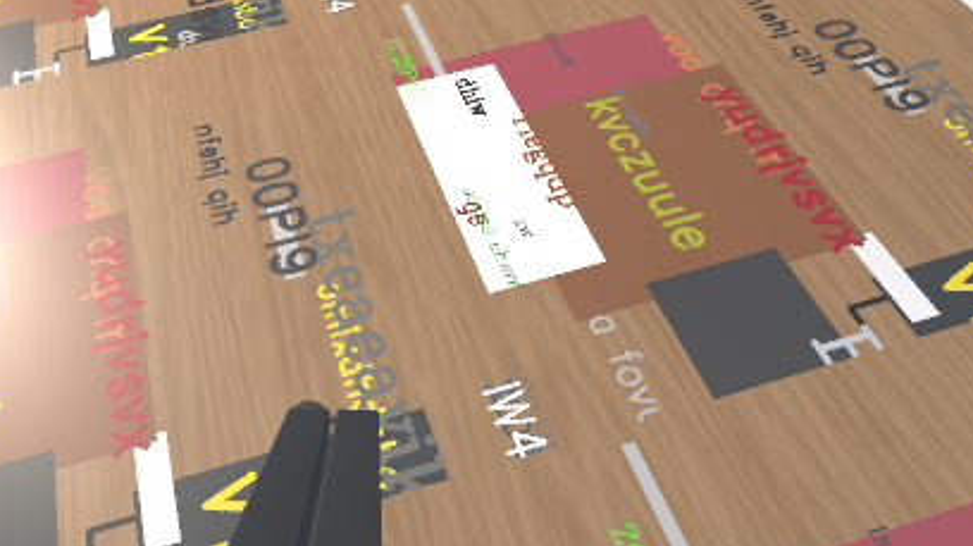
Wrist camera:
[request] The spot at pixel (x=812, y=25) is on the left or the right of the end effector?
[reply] I'm going with right.
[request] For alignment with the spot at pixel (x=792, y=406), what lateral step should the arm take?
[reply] 0.090 meters to the right, roughly.
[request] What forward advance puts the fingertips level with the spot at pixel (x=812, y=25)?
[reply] Something like 0.194 meters.
